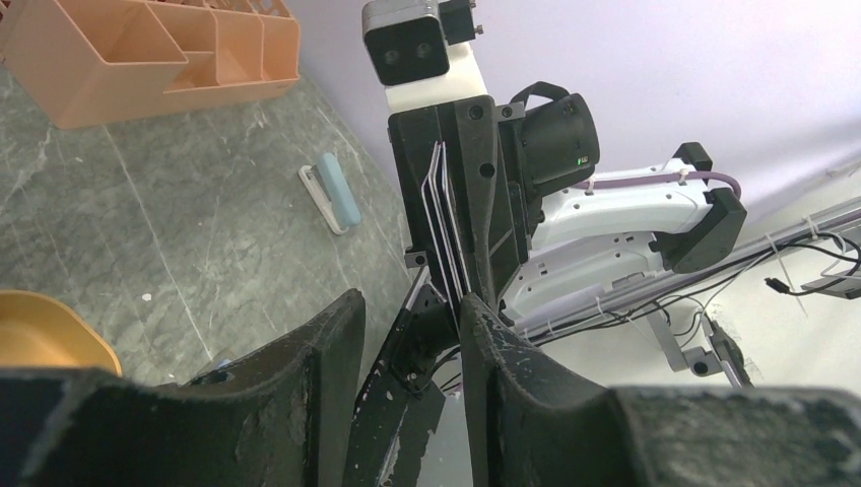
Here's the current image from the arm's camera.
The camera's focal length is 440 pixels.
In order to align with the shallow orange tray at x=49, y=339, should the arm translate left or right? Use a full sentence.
To center on the shallow orange tray at x=49, y=339, the arm must translate left.
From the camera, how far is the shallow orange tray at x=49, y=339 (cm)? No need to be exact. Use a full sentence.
From where the picture was taken, the shallow orange tray at x=49, y=339 is about 29cm away.
